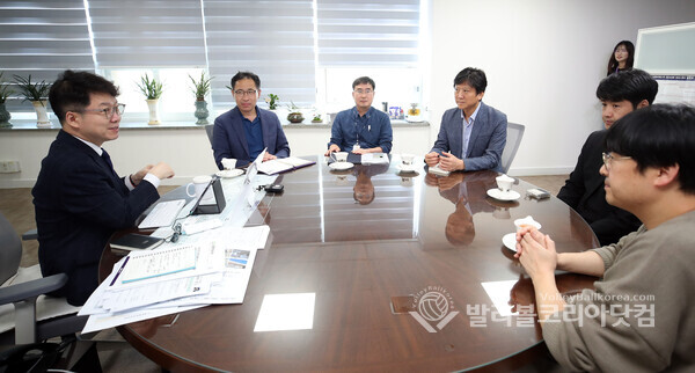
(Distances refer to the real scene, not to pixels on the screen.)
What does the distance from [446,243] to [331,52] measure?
362cm

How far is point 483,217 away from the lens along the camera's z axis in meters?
1.45

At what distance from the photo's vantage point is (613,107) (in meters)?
1.67

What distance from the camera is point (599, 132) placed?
185cm

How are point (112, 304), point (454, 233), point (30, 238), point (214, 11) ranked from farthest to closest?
point (214, 11)
point (30, 238)
point (454, 233)
point (112, 304)

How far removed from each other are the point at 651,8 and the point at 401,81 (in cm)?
301

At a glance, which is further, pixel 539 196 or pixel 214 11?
pixel 214 11

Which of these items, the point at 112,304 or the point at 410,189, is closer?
the point at 112,304

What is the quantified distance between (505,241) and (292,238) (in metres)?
0.71

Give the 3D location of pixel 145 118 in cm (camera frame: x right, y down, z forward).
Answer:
(-249, -84, 455)

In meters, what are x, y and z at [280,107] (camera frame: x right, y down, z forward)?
(-0.81, -0.96, 4.48)

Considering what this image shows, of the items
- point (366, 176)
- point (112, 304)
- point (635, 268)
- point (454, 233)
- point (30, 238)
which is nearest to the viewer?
point (635, 268)

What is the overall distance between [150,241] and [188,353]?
0.63 metres

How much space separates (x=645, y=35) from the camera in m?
3.63

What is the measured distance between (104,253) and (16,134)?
13.6 ft

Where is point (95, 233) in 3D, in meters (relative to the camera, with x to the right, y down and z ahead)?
(-0.95, 0.18, 1.39)

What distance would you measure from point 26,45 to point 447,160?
4788 mm

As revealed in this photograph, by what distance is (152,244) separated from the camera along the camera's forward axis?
1.24 m

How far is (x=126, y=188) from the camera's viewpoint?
179 cm

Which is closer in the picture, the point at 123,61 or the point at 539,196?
the point at 539,196

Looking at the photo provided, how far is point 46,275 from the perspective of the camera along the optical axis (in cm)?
139

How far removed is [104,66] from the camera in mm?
4180

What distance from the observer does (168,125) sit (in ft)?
14.0
